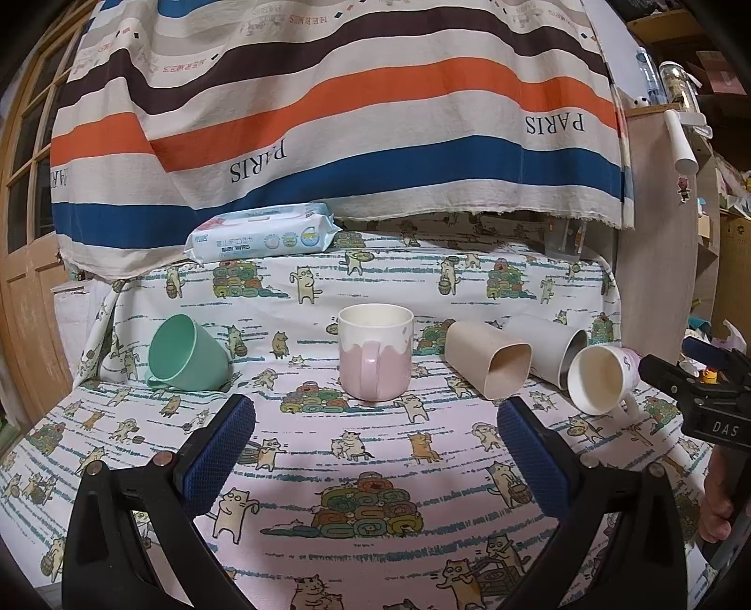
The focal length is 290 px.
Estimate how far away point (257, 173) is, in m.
0.405
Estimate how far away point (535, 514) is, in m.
0.148
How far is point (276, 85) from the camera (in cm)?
34.0
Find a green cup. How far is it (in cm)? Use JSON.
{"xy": [181, 339], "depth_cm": 32.3}
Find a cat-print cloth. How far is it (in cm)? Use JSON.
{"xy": [408, 494], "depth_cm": 18.5}
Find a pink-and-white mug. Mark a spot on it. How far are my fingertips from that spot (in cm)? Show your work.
Where the fingertips would meet: pixel (373, 388), depth ~ 13.1 cm
Pink-and-white mug: pixel (374, 331), depth ~ 27.8 cm
Forward = object depth - fingertip depth = 27.8 - 13.1 = 14.7 cm
Right of the fingertips ~ 0.1 cm
Down from the fingertips ~ -1.7 cm
Total distance = sqrt(forward**2 + right**2 + down**2) = sqrt(14.7**2 + 0.1**2 + (-1.7)**2) = 14.8 cm
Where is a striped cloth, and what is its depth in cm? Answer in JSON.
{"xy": [196, 110], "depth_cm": 28.8}
